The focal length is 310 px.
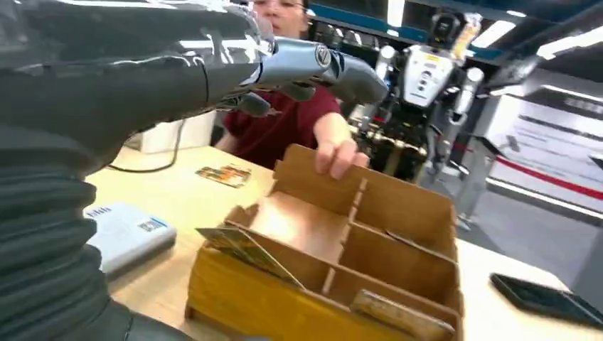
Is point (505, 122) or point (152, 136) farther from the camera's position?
point (505, 122)

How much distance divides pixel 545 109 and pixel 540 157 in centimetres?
82.8

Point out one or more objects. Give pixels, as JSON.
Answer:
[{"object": "card", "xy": [242, 245]}]

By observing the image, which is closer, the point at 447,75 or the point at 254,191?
the point at 254,191

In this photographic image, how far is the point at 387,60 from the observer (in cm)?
195.9

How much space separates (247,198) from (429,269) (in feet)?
1.118

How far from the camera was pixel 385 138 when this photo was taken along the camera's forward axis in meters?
2.098

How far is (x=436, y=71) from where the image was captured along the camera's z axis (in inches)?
72.45

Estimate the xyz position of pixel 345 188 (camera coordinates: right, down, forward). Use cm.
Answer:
(4.2, 1.8, 32.9)

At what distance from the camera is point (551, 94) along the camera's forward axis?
515.1 cm

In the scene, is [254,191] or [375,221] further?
[254,191]

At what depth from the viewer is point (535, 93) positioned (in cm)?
524.3

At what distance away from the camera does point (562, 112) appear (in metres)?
5.125

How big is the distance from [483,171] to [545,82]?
3.409 meters

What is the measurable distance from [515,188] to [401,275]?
20.763 ft

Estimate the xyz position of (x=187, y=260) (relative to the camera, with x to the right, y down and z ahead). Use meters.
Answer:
(-0.121, 0.090, 0.308)

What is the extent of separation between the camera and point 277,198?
1.124 ft

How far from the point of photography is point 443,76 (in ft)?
6.022
